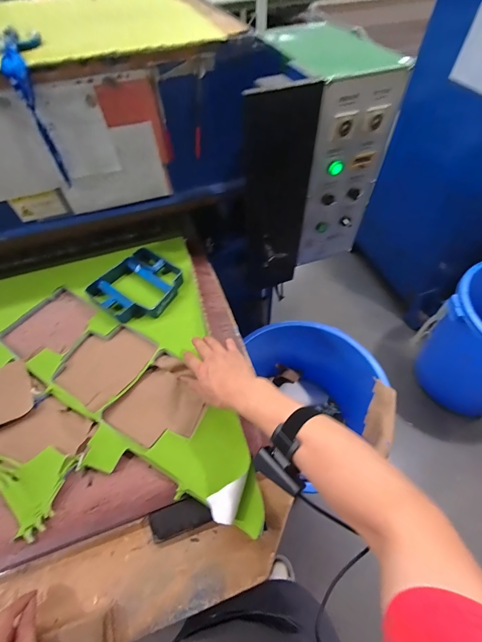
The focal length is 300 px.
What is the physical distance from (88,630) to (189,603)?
130 mm

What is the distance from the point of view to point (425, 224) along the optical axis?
59.53 inches

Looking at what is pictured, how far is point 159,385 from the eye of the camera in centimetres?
57.3

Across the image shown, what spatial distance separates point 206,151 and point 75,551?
781 mm

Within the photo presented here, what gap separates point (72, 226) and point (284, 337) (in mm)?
777

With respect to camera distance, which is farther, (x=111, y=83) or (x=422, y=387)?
(x=422, y=387)

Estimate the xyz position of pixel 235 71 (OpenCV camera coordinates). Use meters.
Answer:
(-0.010, -0.484, 0.577)

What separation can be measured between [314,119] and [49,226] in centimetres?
61.6

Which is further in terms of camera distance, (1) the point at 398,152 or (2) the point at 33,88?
(1) the point at 398,152

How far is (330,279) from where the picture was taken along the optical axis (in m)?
1.992

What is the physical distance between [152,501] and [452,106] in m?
1.730

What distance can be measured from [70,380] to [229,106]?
0.648 m

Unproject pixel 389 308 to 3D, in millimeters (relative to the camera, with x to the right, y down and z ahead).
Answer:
(926, -77, 1859)

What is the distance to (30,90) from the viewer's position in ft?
1.597

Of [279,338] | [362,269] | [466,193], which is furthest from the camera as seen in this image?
[362,269]

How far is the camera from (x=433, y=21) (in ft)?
3.780

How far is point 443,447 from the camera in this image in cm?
136.2

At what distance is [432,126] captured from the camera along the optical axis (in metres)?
1.326

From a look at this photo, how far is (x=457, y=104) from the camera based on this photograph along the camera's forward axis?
121.1 centimetres

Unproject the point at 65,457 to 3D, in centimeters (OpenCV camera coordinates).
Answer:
(-29.0, 22.6, 49.1)

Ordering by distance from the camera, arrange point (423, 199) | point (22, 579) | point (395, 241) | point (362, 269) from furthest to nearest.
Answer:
point (362, 269) > point (395, 241) > point (423, 199) > point (22, 579)

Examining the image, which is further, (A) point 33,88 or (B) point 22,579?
(A) point 33,88

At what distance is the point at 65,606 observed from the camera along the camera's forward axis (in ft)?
1.386
